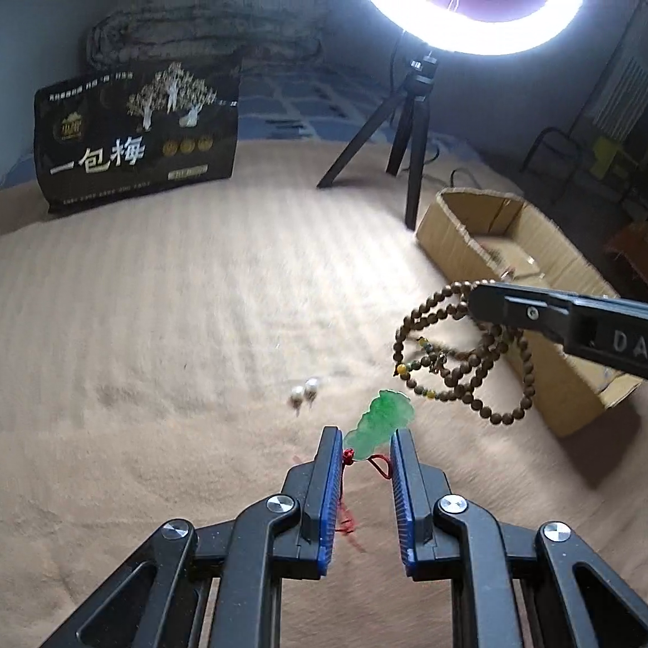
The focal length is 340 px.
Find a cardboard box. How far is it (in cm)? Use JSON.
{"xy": [543, 257], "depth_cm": 38.4}
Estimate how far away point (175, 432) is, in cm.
18.5
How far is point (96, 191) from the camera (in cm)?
25.6
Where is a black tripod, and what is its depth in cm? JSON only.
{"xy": [413, 94], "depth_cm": 29.0}
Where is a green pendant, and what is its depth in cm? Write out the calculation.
Pixel: (391, 411)
Edge pixels: (353, 458), (404, 395)
Span in pixels = sqrt((404 - 353)**2 + (458 - 395)**2) = 81 px
Real span ~ 3.1 cm
Depth = focal length * real span / span in pixels = 340 * 3.1 / 81 = 13.0 cm
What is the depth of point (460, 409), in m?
0.25
